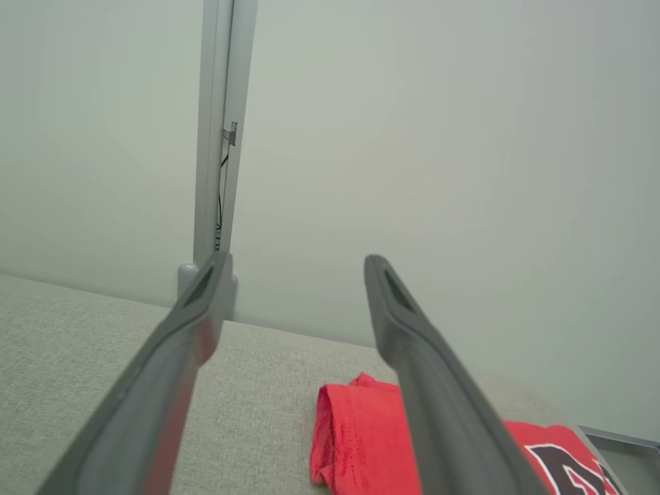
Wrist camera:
<question>How far into the scene is the spot at pixel (4, 326), counting from the camera? Report lengths in m.</question>
<answer>0.251 m.</answer>
<question>Please report the distance between the lens and the spot at pixel (655, 383). Report lengths in m.</question>
<answer>0.704 m.</answer>
<question>What distance is there between the red garment at (354, 434) and the spot at pixel (282, 294)? Report lengths in m.</question>
<answer>0.420 m.</answer>
<question>Give an estimate of the distance between the spot at pixel (400, 447) and the spot at pixel (89, 27). Report lengths in m.</question>
<answer>0.599 m.</answer>
<question>closer one? the spot at pixel (282, 294) / the red garment at (354, 434)</question>
<answer>The red garment at (354, 434).</answer>
<question>How much is the distance from the spot at pixel (655, 383) to the spot at pixel (4, 326)? Report lengths in m.</question>
<answer>1.057 m.</answer>
<question>does the spot at pixel (89, 27) exceed 0.2 m in distance from the camera
Reply YES or NO.</question>
<answer>YES.</answer>
<question>Which sits closer to the camera, the spot at pixel (400, 447) or the spot at pixel (568, 195), in this frame?</question>
<answer>The spot at pixel (400, 447).</answer>
